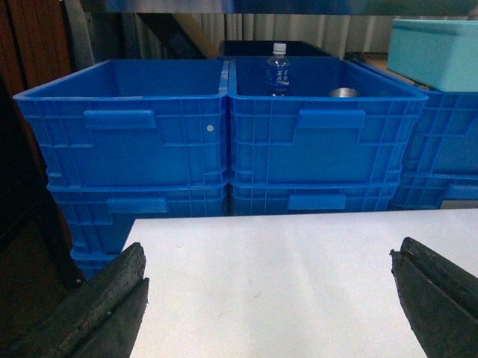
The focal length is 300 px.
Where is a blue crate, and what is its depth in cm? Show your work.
Pixel: (120, 122)
Edge pixels: (29, 123), (225, 123)
Apparent size = 225 - 29 = 196 px
Actual size ≈ 29.5 cm
Distance = focal length · actual size / apparent size = 300 · 29.5 / 196 = 45.2 cm
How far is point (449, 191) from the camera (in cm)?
58.0
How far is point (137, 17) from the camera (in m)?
1.152
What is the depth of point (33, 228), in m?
0.913
